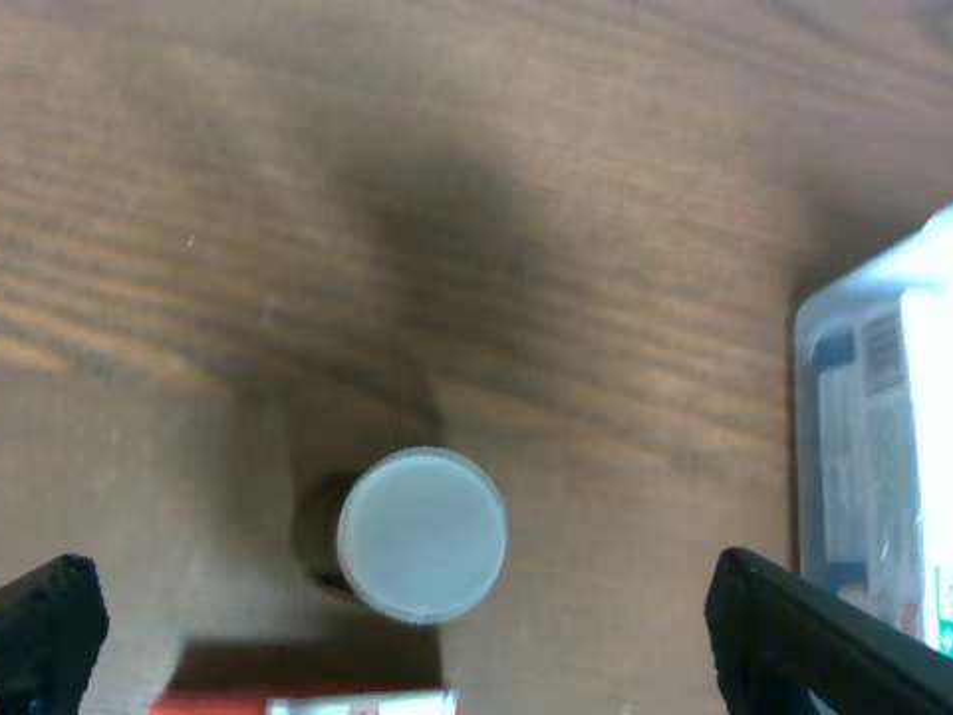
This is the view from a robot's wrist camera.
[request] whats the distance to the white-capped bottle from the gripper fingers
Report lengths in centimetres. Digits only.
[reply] 2.3
